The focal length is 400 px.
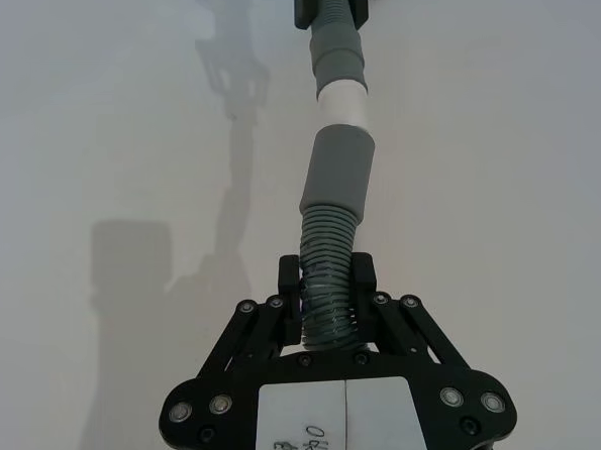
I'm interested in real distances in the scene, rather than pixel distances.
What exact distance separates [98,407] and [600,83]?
53.4 centimetres

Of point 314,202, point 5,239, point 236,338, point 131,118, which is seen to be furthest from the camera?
point 131,118

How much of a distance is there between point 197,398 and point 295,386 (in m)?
0.026

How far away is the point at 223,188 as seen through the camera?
1.102ft

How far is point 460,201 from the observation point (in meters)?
0.444

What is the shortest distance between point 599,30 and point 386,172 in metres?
0.275

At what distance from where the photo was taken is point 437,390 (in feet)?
0.343

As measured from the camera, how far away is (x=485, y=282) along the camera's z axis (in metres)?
0.399

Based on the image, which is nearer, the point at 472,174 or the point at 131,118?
the point at 131,118

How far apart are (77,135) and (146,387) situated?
0.563 feet

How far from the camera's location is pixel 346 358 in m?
0.114

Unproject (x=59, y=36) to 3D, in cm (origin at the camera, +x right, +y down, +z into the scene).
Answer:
(-17.1, -13.3, 28.3)

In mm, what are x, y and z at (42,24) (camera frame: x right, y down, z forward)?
(-179, -140, 278)

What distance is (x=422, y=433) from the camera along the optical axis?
9.4cm

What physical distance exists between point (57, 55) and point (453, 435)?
323 millimetres

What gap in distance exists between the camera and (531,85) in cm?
43.4

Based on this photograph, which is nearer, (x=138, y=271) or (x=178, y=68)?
(x=138, y=271)

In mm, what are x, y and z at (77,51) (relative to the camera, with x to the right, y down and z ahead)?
(-161, -125, 288)

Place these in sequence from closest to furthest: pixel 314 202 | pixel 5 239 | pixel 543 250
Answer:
1. pixel 314 202
2. pixel 5 239
3. pixel 543 250

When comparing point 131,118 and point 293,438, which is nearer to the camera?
point 293,438

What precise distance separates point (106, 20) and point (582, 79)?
467mm

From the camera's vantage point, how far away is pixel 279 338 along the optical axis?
0.144 meters

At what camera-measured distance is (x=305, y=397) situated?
10.3 cm
